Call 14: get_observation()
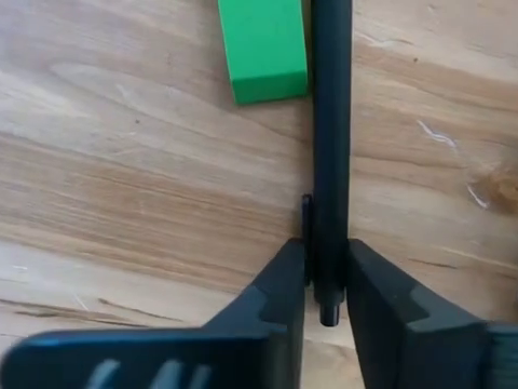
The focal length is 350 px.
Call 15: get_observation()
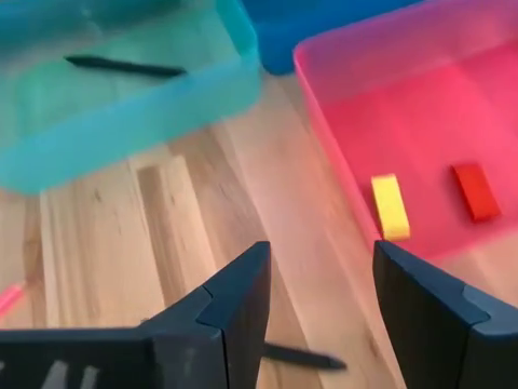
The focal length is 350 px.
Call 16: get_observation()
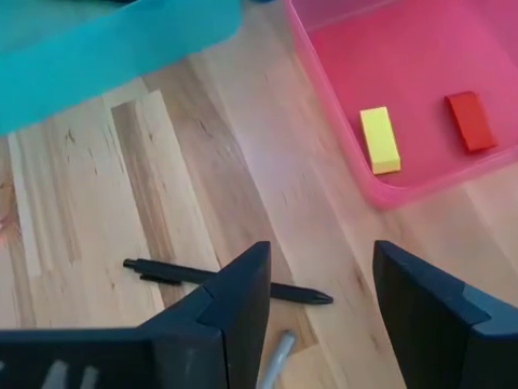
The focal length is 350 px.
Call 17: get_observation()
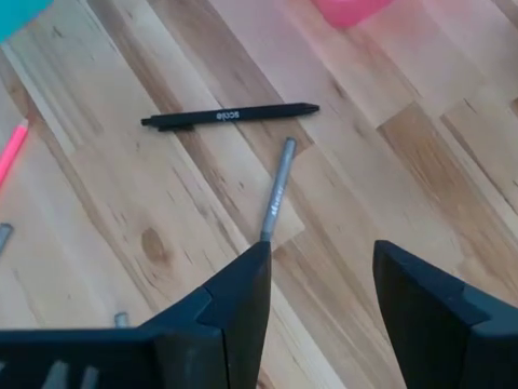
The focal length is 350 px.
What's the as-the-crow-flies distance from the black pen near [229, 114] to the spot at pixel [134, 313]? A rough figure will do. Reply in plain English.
Straight-line distance, the black pen near [229, 114] to the spot at pixel [134, 313]: 7in.
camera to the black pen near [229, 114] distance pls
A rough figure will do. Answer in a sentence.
The distance from the camera to the black pen near [229, 114] is 11in.
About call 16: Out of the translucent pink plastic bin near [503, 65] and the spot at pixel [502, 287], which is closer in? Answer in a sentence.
In the depth comparison of the translucent pink plastic bin near [503, 65] and the spot at pixel [502, 287], the closer one is the spot at pixel [502, 287].
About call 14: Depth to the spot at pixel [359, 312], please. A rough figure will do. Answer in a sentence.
Along the camera's viewing axis, the spot at pixel [359, 312] is 3in out.
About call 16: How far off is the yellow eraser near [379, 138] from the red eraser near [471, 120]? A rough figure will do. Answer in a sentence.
Measured in 3D, the distance from the red eraser near [471, 120] to the yellow eraser near [379, 138] is 3in.
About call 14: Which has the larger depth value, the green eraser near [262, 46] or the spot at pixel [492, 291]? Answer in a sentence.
From the camera's viewpoint, the farther of the green eraser near [262, 46] and the spot at pixel [492, 291] is the spot at pixel [492, 291].
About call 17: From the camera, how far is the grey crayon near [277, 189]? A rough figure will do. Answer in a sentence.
From where the picture was taken, the grey crayon near [277, 189] is about 11in away.
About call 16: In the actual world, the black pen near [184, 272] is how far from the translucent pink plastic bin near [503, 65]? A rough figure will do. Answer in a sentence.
The 3D distance between the black pen near [184, 272] and the translucent pink plastic bin near [503, 65] comes to 11in.
